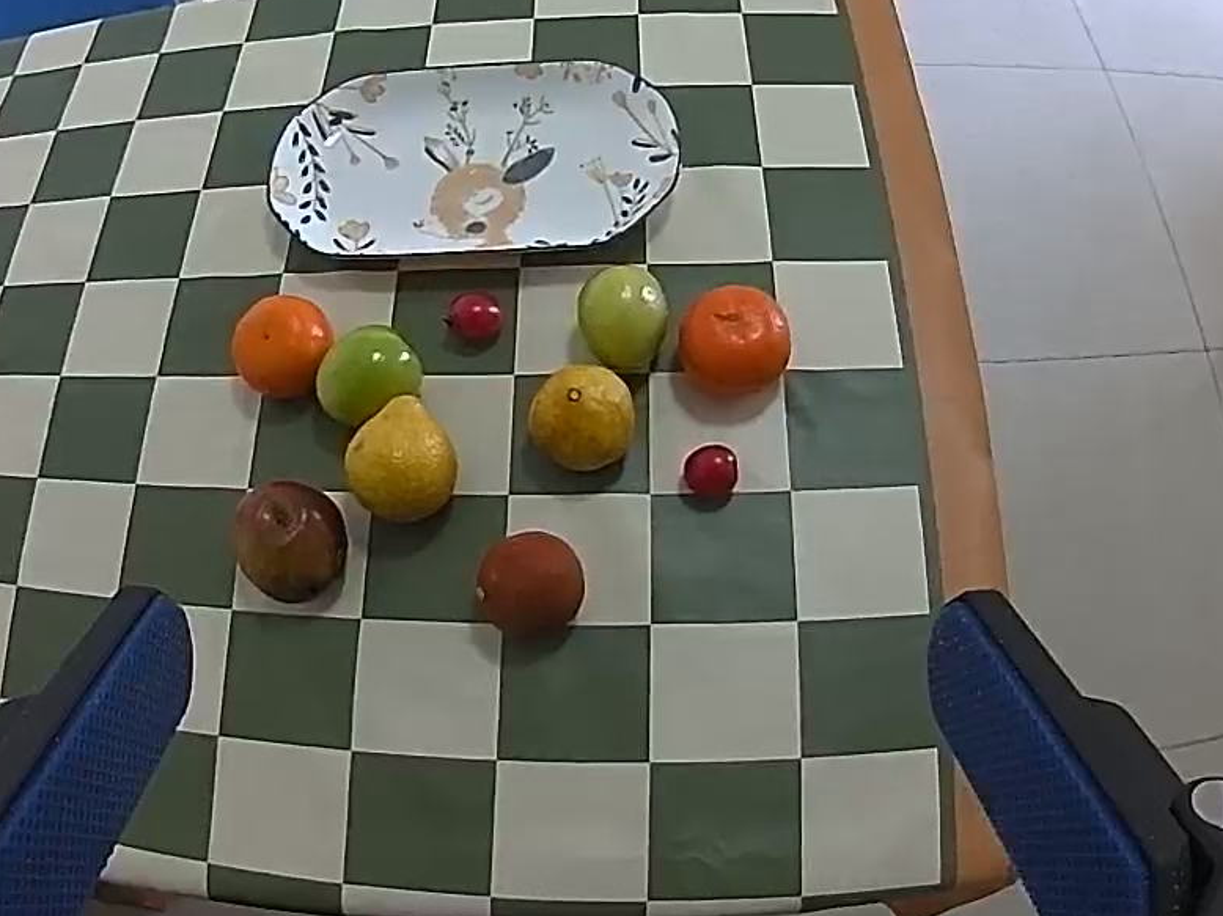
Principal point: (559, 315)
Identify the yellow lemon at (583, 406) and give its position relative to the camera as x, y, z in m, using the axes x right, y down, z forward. (0.016, 0.043, 0.527)
